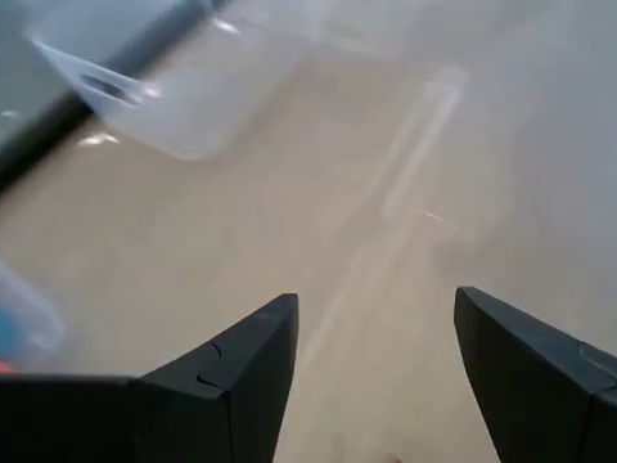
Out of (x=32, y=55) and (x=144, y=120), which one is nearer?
(x=144, y=120)

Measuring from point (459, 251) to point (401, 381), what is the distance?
8.9 cm

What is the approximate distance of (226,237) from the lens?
282mm

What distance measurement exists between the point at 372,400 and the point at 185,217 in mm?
173

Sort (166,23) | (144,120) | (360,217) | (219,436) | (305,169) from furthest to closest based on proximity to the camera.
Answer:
(166,23)
(144,120)
(305,169)
(360,217)
(219,436)

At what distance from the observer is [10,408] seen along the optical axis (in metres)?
0.036

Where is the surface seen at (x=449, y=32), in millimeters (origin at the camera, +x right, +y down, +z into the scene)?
(127, -179, 371)

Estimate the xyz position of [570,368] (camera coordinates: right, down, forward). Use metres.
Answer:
(0.040, 0.021, 0.061)

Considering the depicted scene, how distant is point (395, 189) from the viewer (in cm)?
28.6

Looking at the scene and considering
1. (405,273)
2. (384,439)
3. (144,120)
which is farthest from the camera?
(144,120)

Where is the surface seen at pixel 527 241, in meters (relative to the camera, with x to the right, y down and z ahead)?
(0.137, 0.006, 0.254)

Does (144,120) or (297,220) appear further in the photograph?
(144,120)

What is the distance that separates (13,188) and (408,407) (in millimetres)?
327

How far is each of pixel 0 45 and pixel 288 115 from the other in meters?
0.332

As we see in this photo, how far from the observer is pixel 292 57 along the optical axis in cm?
37.5

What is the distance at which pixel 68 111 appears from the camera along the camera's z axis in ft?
1.168

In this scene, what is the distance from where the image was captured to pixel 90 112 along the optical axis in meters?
0.365

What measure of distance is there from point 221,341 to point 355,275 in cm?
18.8

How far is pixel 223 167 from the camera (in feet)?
1.033

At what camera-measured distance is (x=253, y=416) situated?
69 millimetres

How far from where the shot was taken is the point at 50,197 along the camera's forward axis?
31.8 cm

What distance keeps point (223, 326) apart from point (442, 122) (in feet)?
0.711

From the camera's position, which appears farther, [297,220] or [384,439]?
[297,220]
